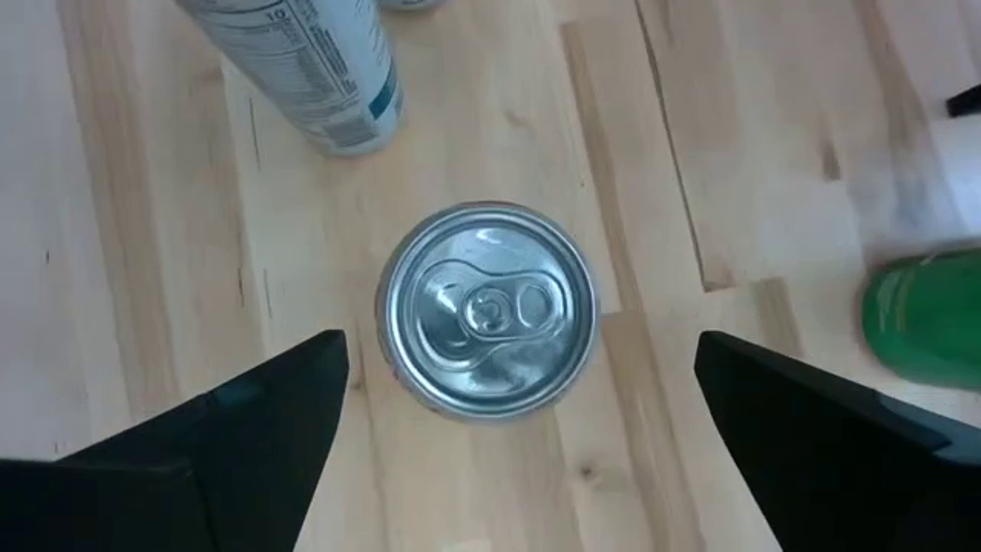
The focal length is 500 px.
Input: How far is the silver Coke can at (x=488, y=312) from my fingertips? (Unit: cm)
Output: Roughly 2.2 cm.
